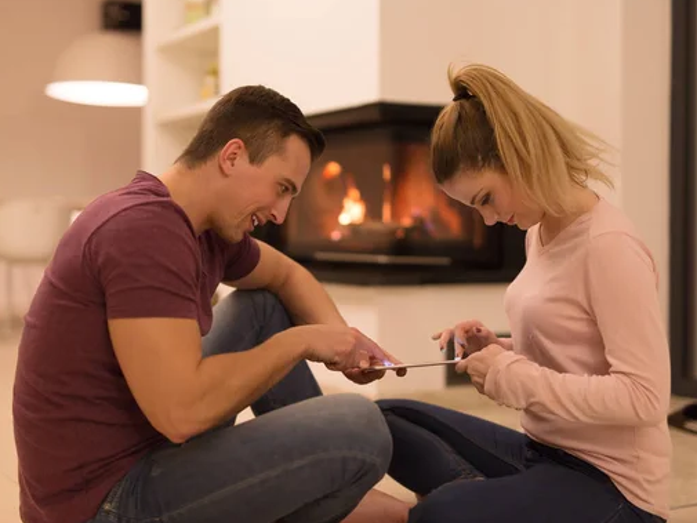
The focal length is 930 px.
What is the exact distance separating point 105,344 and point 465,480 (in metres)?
0.64

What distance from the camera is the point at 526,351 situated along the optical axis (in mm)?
1436

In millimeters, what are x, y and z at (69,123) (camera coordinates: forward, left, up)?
(6598, 1970, 976)

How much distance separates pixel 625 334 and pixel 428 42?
1978 mm

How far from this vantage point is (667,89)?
3.10 metres

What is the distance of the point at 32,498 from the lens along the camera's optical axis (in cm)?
130

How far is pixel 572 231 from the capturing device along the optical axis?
1.34 meters

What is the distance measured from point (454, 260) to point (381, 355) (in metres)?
1.67

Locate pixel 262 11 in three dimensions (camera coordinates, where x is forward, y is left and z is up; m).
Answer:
(3.69, 0.34, 0.99)

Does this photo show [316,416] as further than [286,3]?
No

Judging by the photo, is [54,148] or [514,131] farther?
[54,148]

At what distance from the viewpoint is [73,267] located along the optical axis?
122 cm

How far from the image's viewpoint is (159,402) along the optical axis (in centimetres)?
118

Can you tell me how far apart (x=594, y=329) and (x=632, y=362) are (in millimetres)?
102

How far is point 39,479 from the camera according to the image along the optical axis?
4.17 ft

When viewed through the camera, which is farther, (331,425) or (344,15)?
(344,15)

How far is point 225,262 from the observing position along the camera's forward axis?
1692 mm

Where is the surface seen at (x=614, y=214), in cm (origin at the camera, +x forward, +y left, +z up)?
(133, -38, 7)

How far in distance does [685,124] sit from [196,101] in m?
2.62

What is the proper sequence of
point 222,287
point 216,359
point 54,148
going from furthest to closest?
point 54,148, point 222,287, point 216,359

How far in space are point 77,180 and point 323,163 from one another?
12.0 feet

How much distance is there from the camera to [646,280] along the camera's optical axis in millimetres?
1247

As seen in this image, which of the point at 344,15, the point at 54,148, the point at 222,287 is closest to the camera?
the point at 344,15
